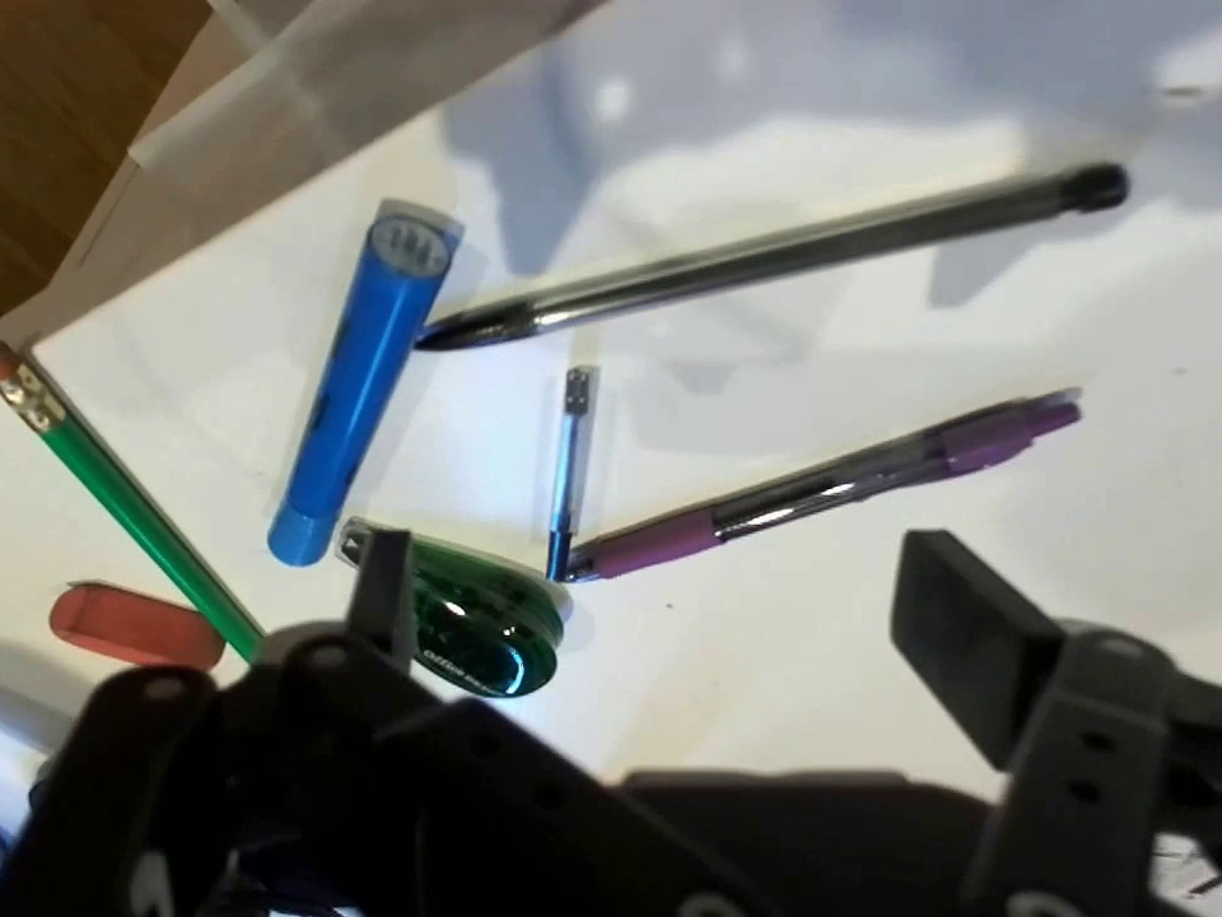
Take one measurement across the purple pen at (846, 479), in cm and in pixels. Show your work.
Actual size ≈ 13.5 cm
Edge pixels: (558, 567), (1081, 409)
Size in pixels = √((1081 - 558)² + (567 - 409)²) = 546 px
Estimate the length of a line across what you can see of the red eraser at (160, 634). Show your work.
Actual size ≈ 5.9 cm
Edge pixels: (53, 604), (223, 653)
Size in pixels = √((223 - 53)² + (653 - 604)²) = 177 px
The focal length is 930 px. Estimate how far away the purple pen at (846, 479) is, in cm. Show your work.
Depth = focal length × actual size / size in pixels = 930 × 13.5 / 546 = 23.0 cm
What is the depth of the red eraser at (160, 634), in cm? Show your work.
Depth = focal length × actual size / size in pixels = 930 × 5.9 / 177 = 31.0 cm
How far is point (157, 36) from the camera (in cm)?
101.2
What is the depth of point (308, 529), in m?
0.258
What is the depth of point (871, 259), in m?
0.182
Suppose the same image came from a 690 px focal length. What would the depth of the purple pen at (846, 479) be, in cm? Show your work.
Depth = focal length × actual size / size in pixels = 690 × 13.5 / 546 = 17.1 cm
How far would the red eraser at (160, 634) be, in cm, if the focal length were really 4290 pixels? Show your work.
Depth = focal length × actual size / size in pixels = 4290 × 5.9 / 177 = 143.0 cm
